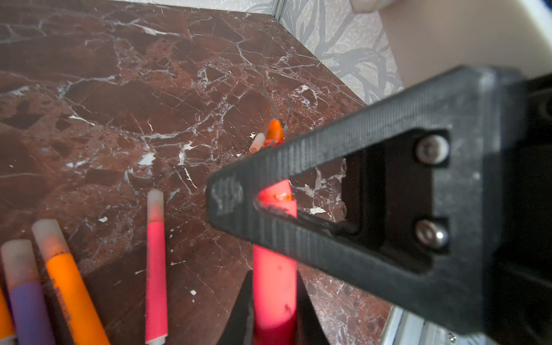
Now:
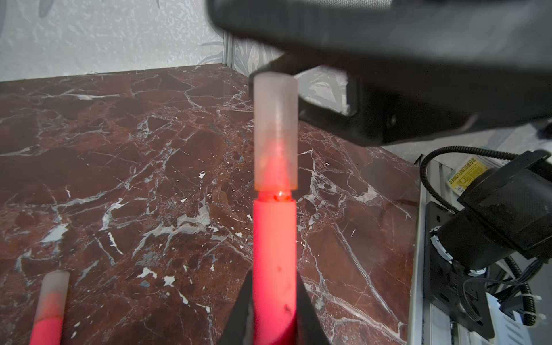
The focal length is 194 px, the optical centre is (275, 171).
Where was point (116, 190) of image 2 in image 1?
[186, 132]
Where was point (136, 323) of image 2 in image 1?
[210, 239]
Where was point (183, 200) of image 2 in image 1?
[238, 155]
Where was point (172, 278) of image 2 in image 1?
hidden
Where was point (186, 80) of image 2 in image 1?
[237, 29]
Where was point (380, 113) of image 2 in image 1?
moved
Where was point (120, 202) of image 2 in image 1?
[190, 144]
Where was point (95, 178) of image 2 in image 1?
[169, 117]
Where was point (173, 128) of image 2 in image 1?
[228, 83]
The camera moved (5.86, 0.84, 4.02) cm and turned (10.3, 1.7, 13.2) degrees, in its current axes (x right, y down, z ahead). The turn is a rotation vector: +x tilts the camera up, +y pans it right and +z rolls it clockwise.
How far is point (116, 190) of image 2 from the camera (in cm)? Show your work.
Match in image 1: (186, 132)
Lens distortion: small
Without the rotation = (186, 132) rotated by (-10.3, -1.7, -13.2) degrees = (177, 189)
Shift in x = 177 - 116 = 61 px
Pixels from centre = 177 - 275 = -98 px
Depth = (focal length * move right - pixels from centre * move ahead) / shift = (194 * 5.86 - (-98) * 4.02) / 61 = (1136.84 - (-393.96)) / 61 = 1530.8 / 61 = 25.1 cm
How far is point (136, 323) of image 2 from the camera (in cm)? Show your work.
Match in image 1: (210, 239)
Lens distortion: small, but non-square pixels can throw off triangulation
Estimated depth: about 16.2 cm
